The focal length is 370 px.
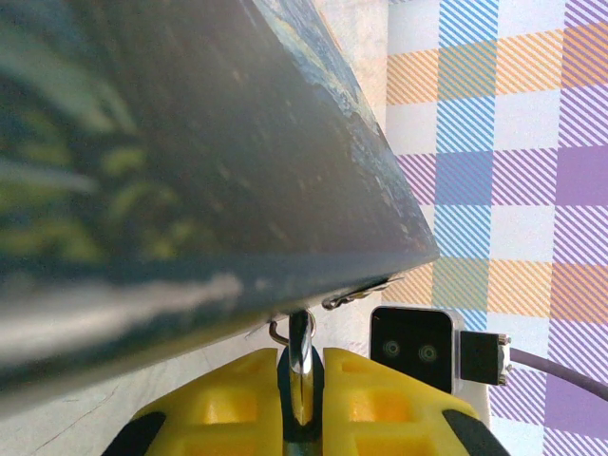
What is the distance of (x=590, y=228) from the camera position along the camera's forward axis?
0.55m

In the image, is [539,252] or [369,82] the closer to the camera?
[369,82]

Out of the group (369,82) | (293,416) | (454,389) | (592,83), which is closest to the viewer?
(293,416)

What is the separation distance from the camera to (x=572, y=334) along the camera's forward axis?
0.57 metres

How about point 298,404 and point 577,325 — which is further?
point 577,325

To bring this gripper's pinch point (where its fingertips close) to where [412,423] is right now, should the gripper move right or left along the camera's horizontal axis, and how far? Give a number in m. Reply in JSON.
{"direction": "right", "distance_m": 0.018}

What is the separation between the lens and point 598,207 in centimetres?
54.4

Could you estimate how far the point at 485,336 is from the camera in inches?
6.85

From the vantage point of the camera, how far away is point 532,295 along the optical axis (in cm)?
58.6

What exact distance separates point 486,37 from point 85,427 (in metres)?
0.71

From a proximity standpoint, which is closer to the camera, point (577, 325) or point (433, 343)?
point (433, 343)

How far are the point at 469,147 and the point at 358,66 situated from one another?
0.27 m

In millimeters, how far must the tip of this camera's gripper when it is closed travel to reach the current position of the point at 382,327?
112

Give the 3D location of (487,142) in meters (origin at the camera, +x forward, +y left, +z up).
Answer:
(0.602, -0.308, 0.140)

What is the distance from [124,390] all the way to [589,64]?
0.70 meters

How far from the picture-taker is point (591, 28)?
53.9cm

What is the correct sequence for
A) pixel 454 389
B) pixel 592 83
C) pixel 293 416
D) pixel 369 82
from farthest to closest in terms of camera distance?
pixel 592 83, pixel 369 82, pixel 454 389, pixel 293 416

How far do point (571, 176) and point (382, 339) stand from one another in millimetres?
535

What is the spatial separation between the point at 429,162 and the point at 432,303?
24.4 centimetres

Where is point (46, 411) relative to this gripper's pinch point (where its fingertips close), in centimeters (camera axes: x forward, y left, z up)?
(3.8, 9.0, -3.0)

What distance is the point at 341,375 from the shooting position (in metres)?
0.08

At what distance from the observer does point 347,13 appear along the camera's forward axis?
1.352 feet

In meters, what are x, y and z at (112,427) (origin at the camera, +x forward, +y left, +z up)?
(0.156, 0.079, -0.084)

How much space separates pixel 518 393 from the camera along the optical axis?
1.971 feet

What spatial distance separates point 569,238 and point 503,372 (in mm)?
504

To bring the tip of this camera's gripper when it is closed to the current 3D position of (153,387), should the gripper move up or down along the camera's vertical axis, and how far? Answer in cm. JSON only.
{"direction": "down", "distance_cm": 4.0}

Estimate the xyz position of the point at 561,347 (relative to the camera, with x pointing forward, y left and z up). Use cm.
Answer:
(57.2, -40.9, -18.3)
